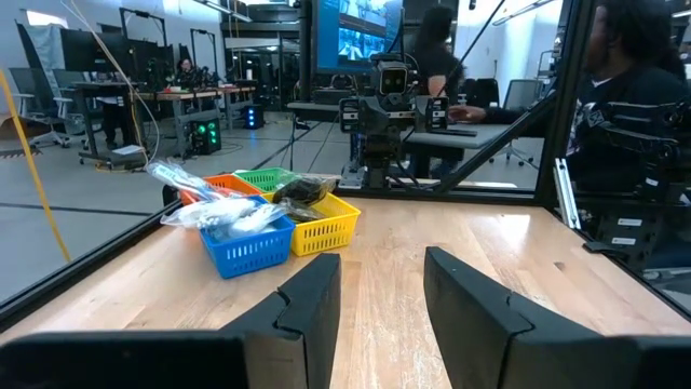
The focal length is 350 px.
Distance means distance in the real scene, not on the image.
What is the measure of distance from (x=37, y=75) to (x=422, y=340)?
6.118m

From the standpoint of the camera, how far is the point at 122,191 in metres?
3.360

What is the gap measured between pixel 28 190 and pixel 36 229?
1.086 meters

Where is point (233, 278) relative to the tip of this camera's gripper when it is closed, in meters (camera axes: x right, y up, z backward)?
(-0.159, -0.085, -0.344)

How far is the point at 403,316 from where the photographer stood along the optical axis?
39.0cm

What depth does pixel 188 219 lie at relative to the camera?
446 mm

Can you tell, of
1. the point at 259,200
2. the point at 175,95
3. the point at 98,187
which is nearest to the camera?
the point at 259,200

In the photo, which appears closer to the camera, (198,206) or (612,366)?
(612,366)

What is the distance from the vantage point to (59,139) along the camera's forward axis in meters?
4.779

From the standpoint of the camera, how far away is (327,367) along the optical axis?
8.3 centimetres

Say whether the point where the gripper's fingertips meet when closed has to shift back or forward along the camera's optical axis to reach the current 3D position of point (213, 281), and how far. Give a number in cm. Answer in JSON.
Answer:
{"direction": "forward", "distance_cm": 33.7}

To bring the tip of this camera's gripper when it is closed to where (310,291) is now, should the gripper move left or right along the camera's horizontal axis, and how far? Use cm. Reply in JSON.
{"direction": "left", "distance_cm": 1.8}

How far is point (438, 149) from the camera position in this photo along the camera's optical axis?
1.124 metres

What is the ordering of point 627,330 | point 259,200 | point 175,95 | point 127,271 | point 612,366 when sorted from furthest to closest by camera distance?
point 175,95
point 259,200
point 127,271
point 627,330
point 612,366

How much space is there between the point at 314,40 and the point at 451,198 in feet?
2.776

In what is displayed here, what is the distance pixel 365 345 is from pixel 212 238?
0.252 metres

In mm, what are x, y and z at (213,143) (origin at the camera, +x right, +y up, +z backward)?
(-1866, 756, -4819)

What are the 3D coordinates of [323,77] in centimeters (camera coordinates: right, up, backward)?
(-9.7, 46.9, -135.8)

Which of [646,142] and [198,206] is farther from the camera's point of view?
[646,142]

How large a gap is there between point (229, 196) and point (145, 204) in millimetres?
2915

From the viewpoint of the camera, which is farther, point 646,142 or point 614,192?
point 614,192

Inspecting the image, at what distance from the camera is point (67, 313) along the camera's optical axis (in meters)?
0.377

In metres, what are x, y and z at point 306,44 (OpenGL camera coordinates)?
(-0.161, 0.583, -1.329)

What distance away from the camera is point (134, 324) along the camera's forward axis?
14.36 inches

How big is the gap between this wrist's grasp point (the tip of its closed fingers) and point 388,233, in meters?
0.494

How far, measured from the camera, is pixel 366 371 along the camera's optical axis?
31.4cm

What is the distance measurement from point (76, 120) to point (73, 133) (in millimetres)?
191
